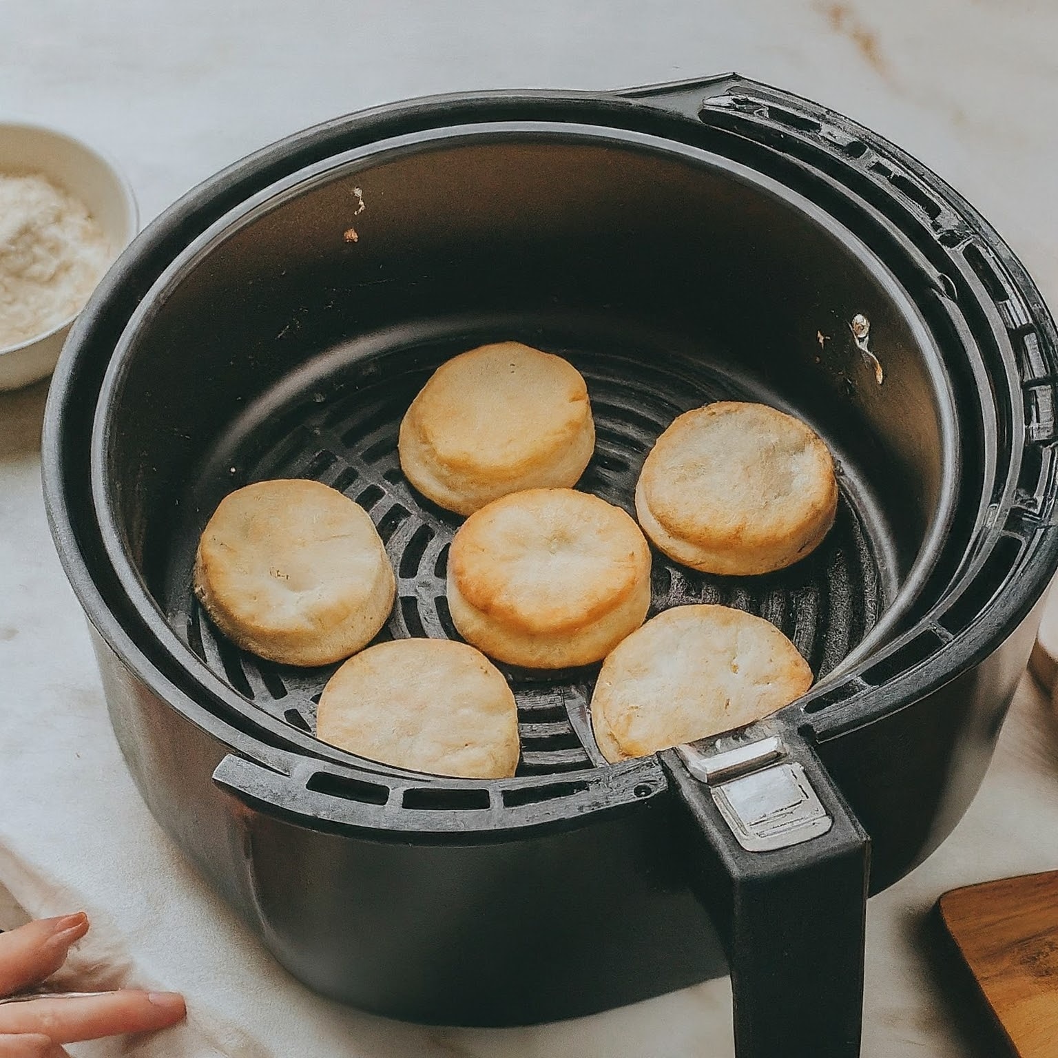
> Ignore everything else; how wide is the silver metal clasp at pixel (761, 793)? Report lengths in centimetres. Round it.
2 centimetres
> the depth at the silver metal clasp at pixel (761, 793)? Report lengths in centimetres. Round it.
40 centimetres
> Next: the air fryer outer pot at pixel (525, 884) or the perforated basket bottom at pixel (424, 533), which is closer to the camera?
the air fryer outer pot
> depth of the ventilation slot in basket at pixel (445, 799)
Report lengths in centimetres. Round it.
42 centimetres
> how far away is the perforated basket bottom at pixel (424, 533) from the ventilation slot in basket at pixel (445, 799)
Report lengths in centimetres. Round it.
17 centimetres
